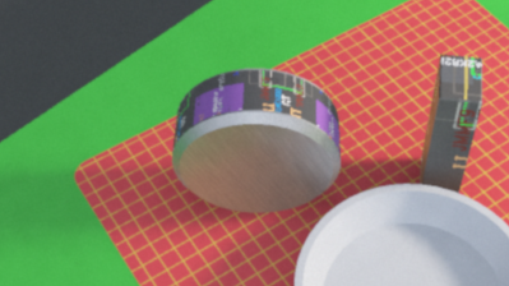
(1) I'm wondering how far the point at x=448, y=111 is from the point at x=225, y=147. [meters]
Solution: 0.109
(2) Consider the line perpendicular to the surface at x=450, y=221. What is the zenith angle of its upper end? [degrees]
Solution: 58
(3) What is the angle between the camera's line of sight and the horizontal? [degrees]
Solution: 53
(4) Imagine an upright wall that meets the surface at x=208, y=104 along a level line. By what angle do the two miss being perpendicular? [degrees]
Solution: 31
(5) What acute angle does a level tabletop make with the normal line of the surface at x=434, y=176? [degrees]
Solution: 0
